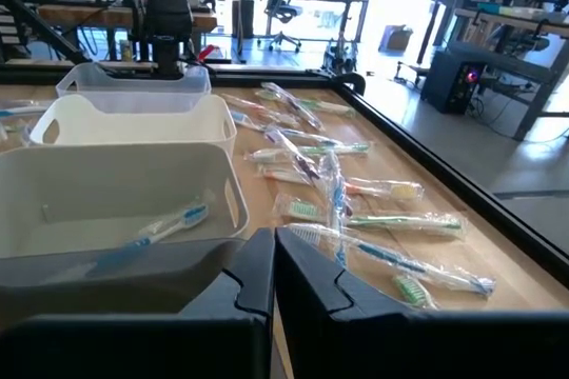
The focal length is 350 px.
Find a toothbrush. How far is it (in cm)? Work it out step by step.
Location: (475, 284)
Edge pixels: (288, 226), (492, 291)
Size in the image = sqrt((492 - 288)^2 + (291 - 226)^2) = 214 px
Physical size: about 18.6 cm
Depth = focal length * physical size / size in the image = 350 * 18.6 / 214 = 30.4 cm
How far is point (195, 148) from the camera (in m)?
0.329
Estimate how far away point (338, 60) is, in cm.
336.1
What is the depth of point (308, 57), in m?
3.859
